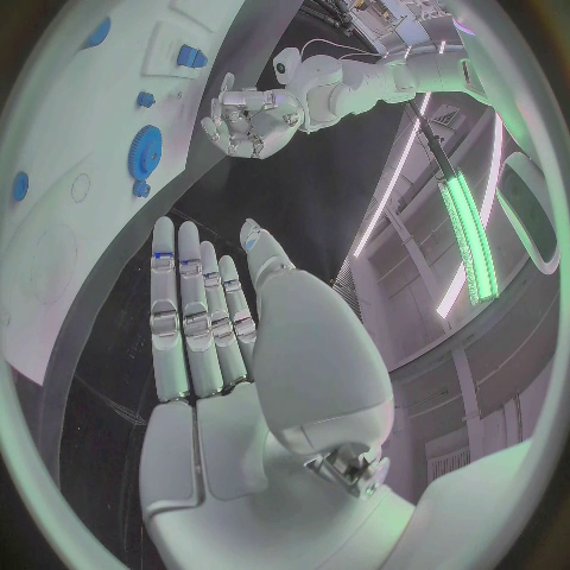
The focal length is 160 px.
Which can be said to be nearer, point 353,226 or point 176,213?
point 176,213

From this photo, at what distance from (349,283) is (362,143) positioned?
131.0 centimetres

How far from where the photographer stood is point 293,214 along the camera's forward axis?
3.089 ft

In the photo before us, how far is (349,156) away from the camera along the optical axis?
81.8 cm

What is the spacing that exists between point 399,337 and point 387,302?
57.2 cm

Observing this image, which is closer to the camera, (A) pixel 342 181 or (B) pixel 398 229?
(A) pixel 342 181

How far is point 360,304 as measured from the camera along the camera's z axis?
176.9cm

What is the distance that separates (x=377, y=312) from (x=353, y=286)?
21.98 inches

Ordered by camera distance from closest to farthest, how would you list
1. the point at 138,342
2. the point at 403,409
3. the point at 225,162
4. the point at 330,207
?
the point at 138,342
the point at 225,162
the point at 330,207
the point at 403,409

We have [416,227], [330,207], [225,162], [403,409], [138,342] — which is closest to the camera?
[138,342]

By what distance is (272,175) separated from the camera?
806 mm

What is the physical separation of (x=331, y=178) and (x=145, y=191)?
0.970 metres

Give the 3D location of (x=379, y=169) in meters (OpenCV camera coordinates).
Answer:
(0.702, -0.644, 0.878)

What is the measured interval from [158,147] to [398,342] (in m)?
2.781

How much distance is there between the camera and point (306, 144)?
752 mm

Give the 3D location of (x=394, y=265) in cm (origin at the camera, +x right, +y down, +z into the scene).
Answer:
(195.7, -25.2, 227.7)

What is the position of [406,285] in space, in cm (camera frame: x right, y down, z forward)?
(206.0, 2.0, 209.3)

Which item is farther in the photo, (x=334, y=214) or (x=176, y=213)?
(x=334, y=214)

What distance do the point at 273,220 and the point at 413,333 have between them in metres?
2.358

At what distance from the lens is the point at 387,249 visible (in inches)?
95.12

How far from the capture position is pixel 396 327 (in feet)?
6.728

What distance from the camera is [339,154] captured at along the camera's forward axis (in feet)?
2.646

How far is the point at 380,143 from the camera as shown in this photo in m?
0.785
